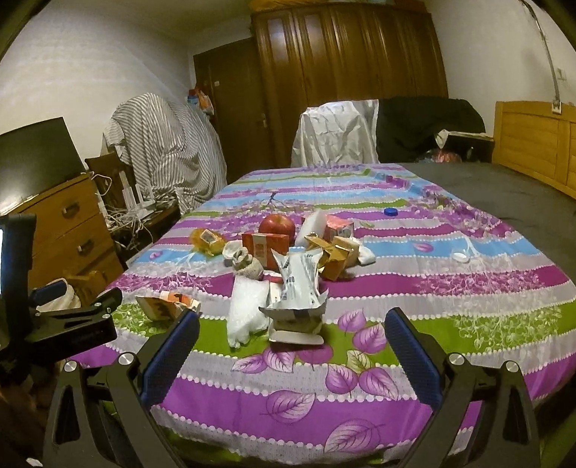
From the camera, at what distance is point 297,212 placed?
25.47 inches

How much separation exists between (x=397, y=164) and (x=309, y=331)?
1.324 m

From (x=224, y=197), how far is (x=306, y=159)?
2.998 feet

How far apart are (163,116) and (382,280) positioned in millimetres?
1714

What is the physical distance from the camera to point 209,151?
6.482 ft

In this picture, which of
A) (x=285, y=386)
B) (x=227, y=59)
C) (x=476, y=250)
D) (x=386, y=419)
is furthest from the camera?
(x=227, y=59)

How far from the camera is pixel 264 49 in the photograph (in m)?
1.696

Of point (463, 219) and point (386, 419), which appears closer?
point (386, 419)

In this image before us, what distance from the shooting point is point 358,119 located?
1495mm

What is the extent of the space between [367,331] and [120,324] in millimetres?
351

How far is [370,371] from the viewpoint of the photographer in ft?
0.585

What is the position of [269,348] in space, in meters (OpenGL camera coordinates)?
(-0.020, -0.122, -0.225)

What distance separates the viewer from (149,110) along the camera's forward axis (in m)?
1.238

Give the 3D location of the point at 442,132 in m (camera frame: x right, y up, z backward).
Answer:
(1.055, 0.722, -1.226)

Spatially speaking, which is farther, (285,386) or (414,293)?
(414,293)

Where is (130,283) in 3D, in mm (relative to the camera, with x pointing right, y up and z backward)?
(-323, -97, -388)

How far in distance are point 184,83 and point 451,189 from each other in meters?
2.819

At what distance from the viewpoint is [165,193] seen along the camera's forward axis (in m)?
1.348

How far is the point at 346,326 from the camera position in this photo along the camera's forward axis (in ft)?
0.791

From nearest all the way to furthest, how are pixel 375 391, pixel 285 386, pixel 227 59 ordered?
pixel 375 391 → pixel 285 386 → pixel 227 59

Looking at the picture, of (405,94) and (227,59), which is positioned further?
(227,59)

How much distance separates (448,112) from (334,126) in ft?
3.228

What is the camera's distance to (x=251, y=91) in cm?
229.4
